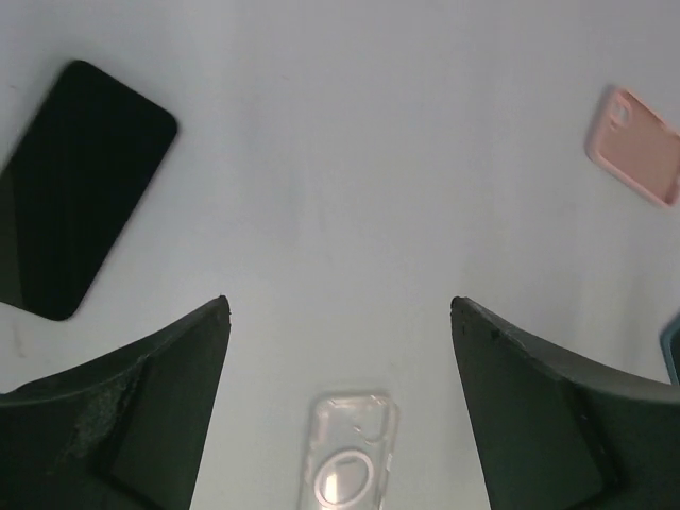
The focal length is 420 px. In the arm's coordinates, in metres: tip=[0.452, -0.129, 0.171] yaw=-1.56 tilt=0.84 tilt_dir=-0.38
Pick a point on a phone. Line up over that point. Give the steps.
Phone: at (81, 167)
Where the gripper would land: (254, 258)
Offset right in the picture ≈ -0.101 m
Offset up in the picture ≈ 0.060 m
Picture right, in the arm's axes = (cos(yaw), sin(yaw)) = (cos(-1.56), sin(-1.56)) = (0.011, -1.000)
Picture up, in the arm's axes = (-sin(yaw), cos(yaw)) = (1.000, 0.011)
Move = offset right × picture right + offset up × picture up = -0.101 × (0.011, -1.000) + 0.060 × (1.000, 0.011) = (0.059, 0.102) m
Target = tip + move = (0.452, -0.129) + (0.059, 0.102) = (0.511, -0.027) m
Distance to move = √(0.059² + 0.102²) = 0.118 m
Lined up before the move (within 0.02 m)? 0.118 ≥ 0.02, so no
